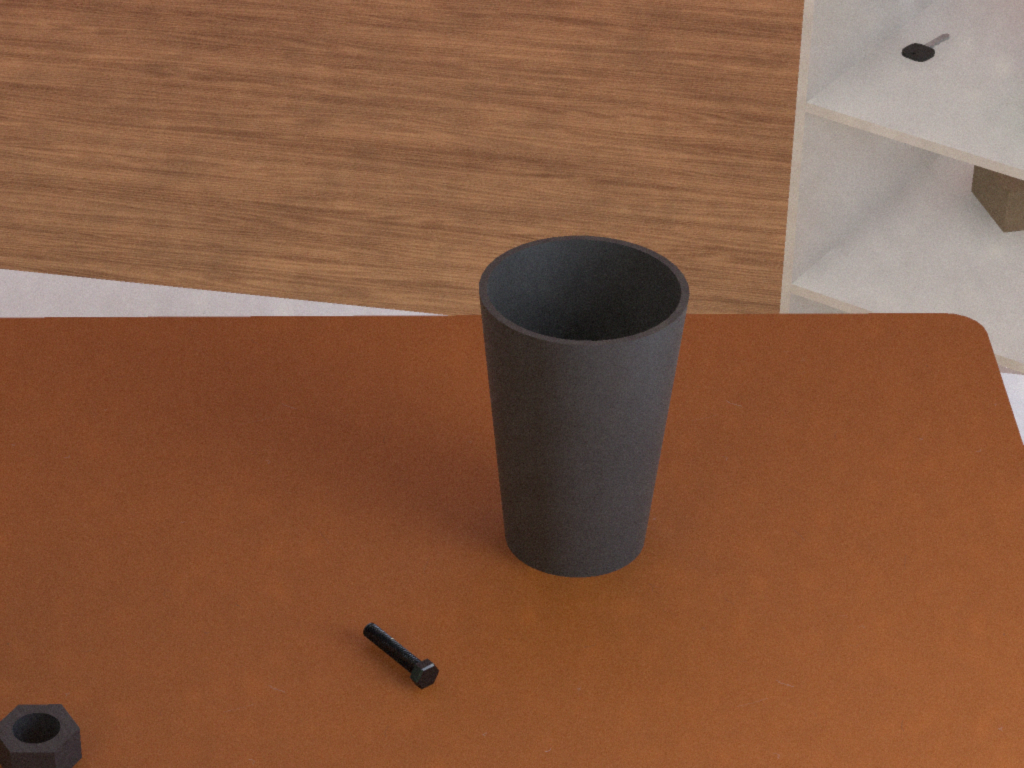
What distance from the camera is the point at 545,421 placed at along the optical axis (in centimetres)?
107.8

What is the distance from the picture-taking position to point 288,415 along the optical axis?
1.211 m

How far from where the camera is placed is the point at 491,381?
1093mm

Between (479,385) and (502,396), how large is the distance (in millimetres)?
145

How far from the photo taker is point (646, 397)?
1.078 m

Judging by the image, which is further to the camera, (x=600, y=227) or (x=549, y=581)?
(x=600, y=227)

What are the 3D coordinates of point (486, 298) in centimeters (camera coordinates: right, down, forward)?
(-0.9, -3.1, 107.7)

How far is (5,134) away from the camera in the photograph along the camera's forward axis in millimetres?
2858

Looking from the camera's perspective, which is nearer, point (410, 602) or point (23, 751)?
point (23, 751)

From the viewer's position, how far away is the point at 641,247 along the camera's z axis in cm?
111.0

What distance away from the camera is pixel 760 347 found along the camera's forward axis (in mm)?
1260

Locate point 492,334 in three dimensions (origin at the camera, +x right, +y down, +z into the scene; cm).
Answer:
(-0.7, -1.8, 107.4)

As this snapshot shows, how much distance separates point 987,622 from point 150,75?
6.487 ft

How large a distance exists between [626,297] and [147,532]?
20.4 cm

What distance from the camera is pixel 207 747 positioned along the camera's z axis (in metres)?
1.036

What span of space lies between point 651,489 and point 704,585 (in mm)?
41

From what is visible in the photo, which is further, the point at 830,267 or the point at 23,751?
the point at 830,267

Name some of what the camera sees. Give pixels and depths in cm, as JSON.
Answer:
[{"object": "cup", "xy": [580, 394], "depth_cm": 106.6}]
